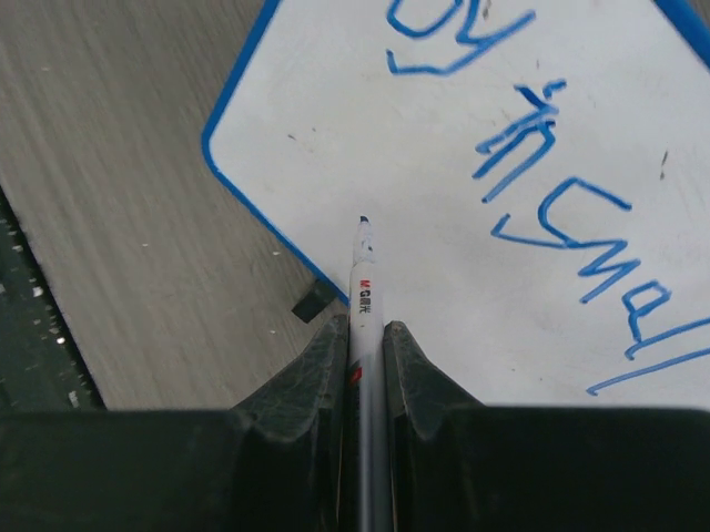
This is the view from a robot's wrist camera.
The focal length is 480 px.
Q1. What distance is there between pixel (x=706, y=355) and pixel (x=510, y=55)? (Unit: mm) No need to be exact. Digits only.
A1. 145

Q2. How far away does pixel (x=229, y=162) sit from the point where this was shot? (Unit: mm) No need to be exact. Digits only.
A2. 260

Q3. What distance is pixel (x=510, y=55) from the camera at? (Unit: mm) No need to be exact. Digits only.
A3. 164

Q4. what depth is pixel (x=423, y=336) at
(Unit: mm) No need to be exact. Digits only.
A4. 264

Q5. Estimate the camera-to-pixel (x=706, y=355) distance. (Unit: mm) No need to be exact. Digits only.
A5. 189

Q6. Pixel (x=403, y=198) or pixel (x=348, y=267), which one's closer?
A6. pixel (x=403, y=198)

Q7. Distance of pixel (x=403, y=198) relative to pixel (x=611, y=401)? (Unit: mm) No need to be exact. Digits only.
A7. 141

